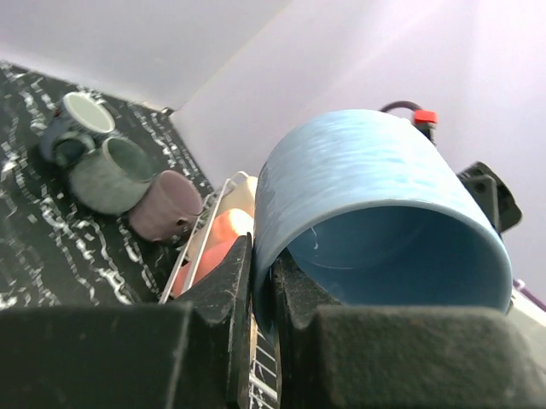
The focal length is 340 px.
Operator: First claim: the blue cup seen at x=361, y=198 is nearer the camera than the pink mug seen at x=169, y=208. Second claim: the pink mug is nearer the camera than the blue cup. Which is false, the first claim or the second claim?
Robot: the second claim
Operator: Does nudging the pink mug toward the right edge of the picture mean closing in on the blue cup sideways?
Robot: yes
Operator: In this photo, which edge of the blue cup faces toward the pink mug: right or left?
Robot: left
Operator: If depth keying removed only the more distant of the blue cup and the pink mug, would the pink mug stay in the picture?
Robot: no
